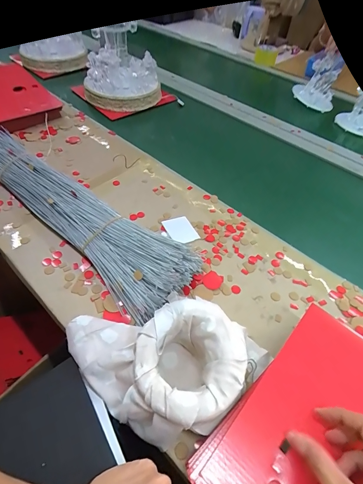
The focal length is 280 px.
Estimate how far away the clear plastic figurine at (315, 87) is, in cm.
76.8
